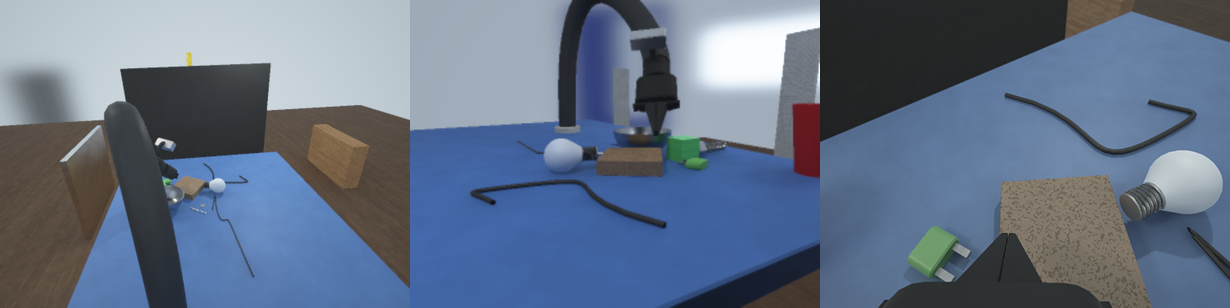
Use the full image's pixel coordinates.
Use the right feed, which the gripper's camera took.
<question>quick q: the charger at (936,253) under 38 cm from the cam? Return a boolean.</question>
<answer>True</answer>
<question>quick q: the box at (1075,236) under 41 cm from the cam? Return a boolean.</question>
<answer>True</answer>
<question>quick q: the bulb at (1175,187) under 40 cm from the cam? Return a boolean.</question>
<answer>True</answer>
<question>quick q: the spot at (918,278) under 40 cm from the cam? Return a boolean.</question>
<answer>True</answer>
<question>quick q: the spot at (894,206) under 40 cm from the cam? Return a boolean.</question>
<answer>True</answer>
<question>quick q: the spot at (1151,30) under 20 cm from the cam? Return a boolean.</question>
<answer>False</answer>
